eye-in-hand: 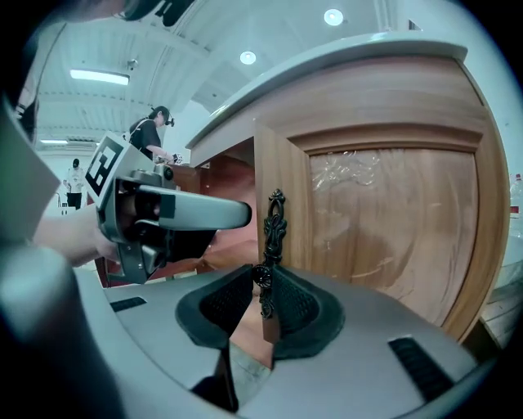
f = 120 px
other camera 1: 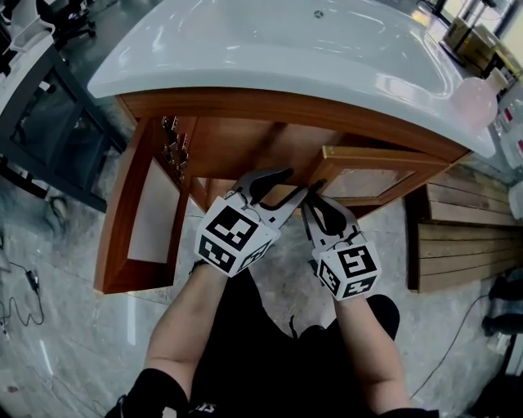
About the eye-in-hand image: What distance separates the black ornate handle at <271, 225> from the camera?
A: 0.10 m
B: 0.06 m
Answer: A: 0.10 m
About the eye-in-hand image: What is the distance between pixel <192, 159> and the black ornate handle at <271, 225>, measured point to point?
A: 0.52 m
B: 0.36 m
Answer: B: 0.36 m
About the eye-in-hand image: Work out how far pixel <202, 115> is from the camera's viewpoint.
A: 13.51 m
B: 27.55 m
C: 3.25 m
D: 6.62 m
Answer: C: 3.25 m
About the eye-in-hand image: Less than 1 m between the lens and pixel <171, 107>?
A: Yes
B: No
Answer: B: No
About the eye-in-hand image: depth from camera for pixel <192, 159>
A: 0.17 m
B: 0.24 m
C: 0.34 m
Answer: C: 0.34 m
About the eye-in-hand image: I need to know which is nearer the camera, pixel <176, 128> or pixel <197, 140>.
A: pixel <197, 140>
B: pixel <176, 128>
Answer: A: pixel <197, 140>
